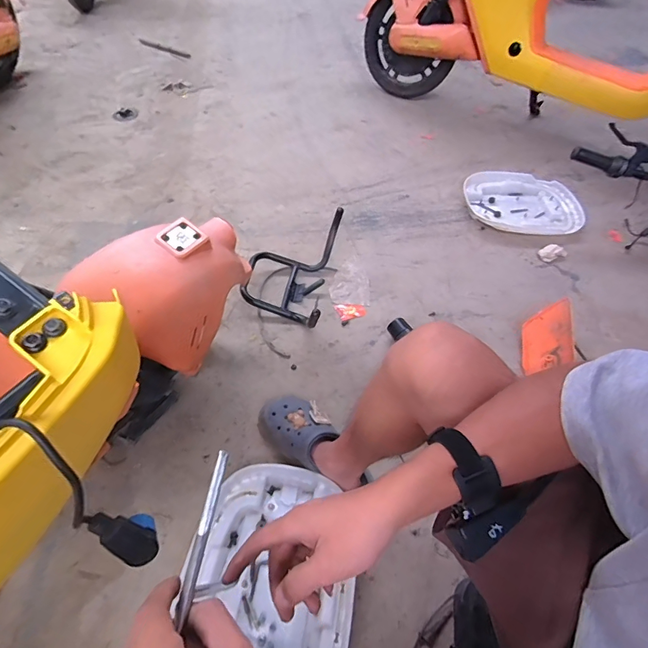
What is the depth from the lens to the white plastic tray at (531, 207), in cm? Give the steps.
Edge pixels: (464, 197), (583, 210)
Actual span across the line of sight ~ 38.6 cm
Span in the image = sqrt((583 - 464)**2 + (210 - 197)**2) = 120 px
Focal length ~ 410 px
Depth = focal length * actual span / span in the image = 410 * 38.6 / 120 = 131.9 cm
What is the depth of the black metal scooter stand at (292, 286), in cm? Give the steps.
Edge pixels: (339, 207), (311, 328)
Actual span across the line of sight ~ 31.4 cm
Span in the image = sqrt((339 - 311)**2 + (328 - 207)**2) = 124 px
Depth = focal length * actual span / span in the image = 410 * 31.4 / 124 = 103.8 cm
